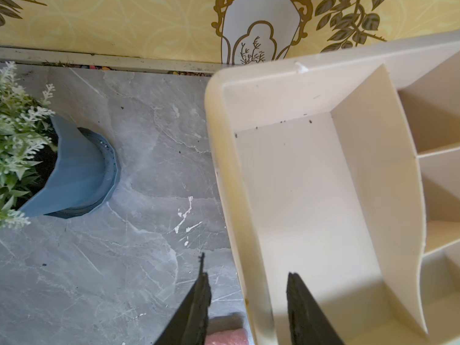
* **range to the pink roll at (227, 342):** 11.7 in
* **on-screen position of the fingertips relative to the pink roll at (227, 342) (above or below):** above
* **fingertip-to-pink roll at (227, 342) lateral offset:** 1.1 in left
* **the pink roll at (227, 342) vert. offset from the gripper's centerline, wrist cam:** 10.1 in down
